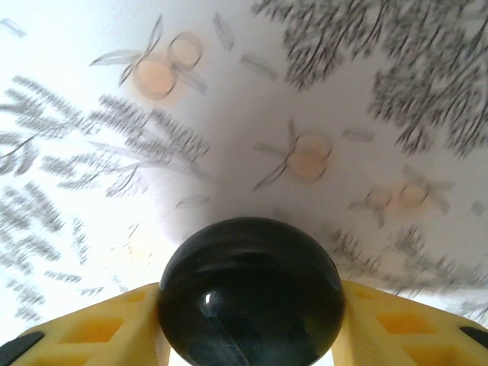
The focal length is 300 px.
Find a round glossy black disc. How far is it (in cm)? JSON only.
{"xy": [252, 295], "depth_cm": 6.9}
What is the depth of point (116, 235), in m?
0.108
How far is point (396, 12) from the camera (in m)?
0.065
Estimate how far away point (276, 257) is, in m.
0.069
